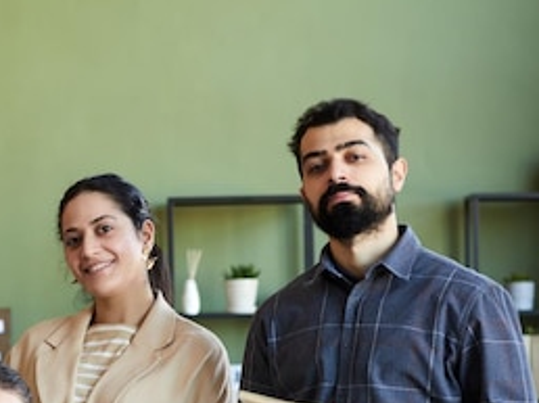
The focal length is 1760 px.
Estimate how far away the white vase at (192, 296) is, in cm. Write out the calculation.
Edge pixels: (191, 277), (191, 316)
Actual size ≈ 14.4 cm
Size in pixels = 316 - 277 = 39 px
Depth = focal length × actual size / size in pixels = 1760 × 14.4 / 39 = 649.8 cm
